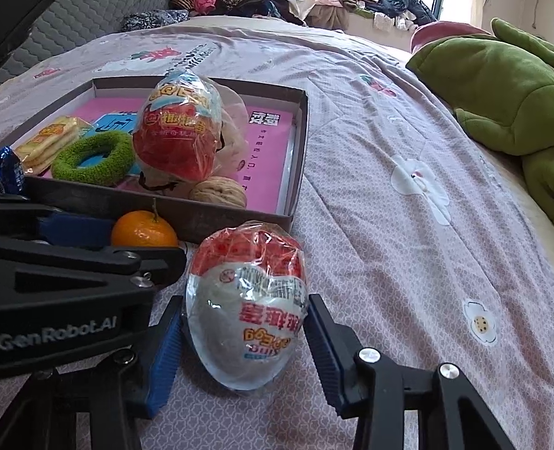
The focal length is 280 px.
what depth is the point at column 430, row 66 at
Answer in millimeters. Maybe 531 millimeters.
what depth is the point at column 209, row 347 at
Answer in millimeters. Maybe 92 millimeters.
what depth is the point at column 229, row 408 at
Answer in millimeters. Maybe 97 millimeters.
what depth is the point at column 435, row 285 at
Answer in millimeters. Maybe 155 millimeters.
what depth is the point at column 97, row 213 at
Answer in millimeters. Maybe 155 millimeters.
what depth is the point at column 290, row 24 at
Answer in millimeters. Maybe 1198 millimeters.
